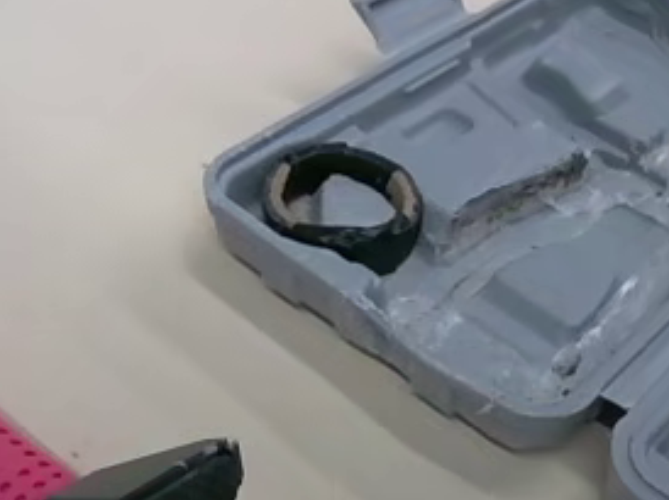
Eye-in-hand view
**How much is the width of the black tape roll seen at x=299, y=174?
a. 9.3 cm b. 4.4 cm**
b

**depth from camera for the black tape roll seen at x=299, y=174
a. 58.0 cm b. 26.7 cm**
b

